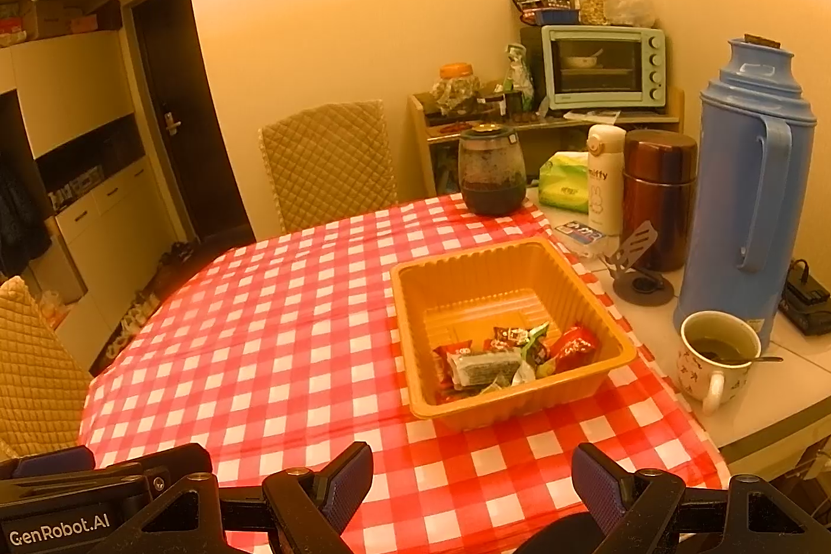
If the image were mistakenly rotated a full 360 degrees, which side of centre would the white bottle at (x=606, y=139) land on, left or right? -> right
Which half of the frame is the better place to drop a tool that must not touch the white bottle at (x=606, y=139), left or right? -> left
